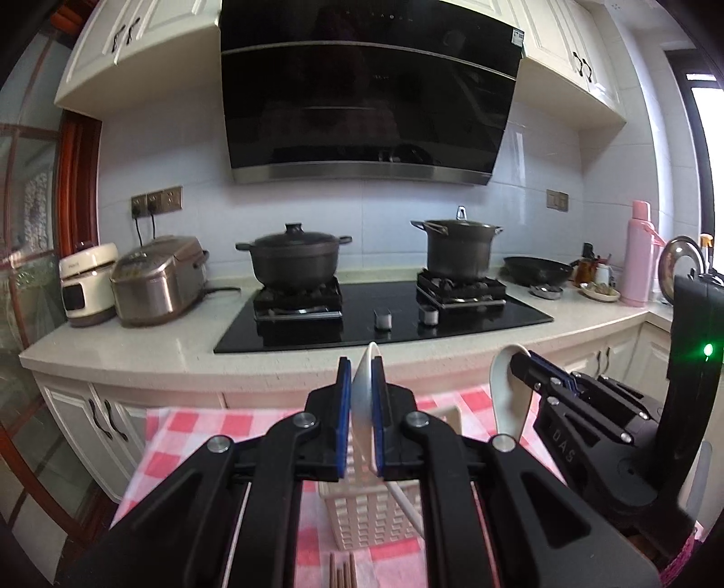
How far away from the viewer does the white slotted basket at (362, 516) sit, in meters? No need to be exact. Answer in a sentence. Looking through the camera, the white slotted basket at (362, 516) is about 0.19 meters away.
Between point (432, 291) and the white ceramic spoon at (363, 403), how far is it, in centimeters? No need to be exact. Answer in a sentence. The distance of the white ceramic spoon at (363, 403) from point (432, 291) is about 67 centimeters.
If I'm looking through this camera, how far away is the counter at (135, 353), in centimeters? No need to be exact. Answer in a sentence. The estimated depth of the counter at (135, 353) from the camera is 46 centimeters.
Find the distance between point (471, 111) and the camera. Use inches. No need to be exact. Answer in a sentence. The estimated depth of point (471, 111) from the camera is 28 inches.
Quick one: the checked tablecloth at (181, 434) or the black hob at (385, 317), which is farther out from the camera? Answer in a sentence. In this photo, of the black hob at (385, 317) and the checked tablecloth at (181, 434), the more distant one is the black hob.
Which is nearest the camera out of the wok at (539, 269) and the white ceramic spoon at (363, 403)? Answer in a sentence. Of the wok at (539, 269) and the white ceramic spoon at (363, 403), the lower depth value goes to the white ceramic spoon.
